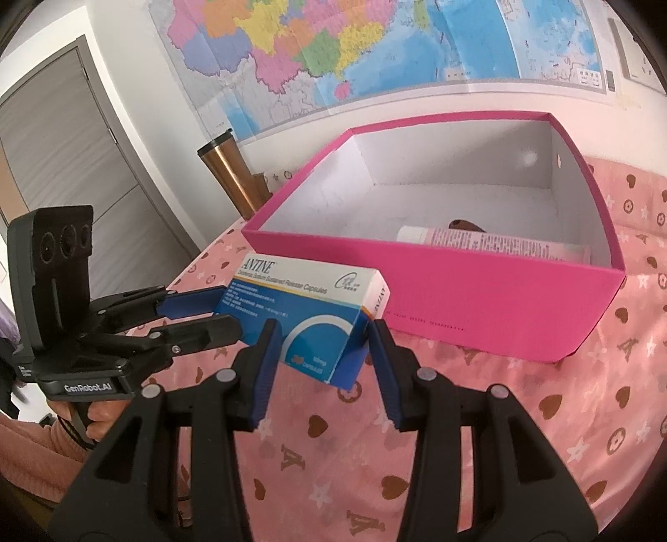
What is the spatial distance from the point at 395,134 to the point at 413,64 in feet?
0.36

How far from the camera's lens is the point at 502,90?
20.8 centimetres

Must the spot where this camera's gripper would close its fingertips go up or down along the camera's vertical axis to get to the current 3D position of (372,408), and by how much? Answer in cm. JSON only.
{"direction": "down", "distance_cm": 7.4}

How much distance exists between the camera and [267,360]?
9.1 cm

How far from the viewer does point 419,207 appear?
318 mm

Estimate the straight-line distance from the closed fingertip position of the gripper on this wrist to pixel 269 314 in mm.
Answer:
35

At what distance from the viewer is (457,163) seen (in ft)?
0.96

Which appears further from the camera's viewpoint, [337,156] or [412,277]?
[337,156]

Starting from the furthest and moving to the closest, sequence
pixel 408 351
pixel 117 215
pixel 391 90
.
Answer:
pixel 117 215 → pixel 391 90 → pixel 408 351

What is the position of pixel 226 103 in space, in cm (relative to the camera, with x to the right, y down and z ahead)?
(-23.9, -39.0, 51.1)

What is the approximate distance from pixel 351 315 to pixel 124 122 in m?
1.55

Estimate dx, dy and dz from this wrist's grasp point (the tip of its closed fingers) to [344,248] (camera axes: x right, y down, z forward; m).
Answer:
(0.012, -0.045, 0.033)

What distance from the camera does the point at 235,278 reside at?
17.5 centimetres

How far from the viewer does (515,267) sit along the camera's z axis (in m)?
0.10

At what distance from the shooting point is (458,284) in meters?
0.13

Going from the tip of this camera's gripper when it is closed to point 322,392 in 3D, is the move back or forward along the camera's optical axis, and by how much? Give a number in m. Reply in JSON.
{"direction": "forward", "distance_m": 0.065}

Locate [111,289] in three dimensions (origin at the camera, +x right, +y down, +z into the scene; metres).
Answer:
(-1.158, 0.151, 1.037)

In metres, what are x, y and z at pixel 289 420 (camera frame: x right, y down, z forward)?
(-0.028, 0.131, 0.183)

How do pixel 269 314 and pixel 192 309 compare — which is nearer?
pixel 269 314

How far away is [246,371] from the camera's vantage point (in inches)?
3.11

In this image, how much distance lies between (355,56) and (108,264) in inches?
56.10

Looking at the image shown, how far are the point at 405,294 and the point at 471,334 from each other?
5.9 cm

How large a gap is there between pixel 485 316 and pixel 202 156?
0.52 m

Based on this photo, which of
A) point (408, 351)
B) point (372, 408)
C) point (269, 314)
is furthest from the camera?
point (372, 408)

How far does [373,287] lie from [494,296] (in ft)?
0.23

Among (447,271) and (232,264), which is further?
(232,264)

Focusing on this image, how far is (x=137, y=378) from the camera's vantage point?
87 millimetres
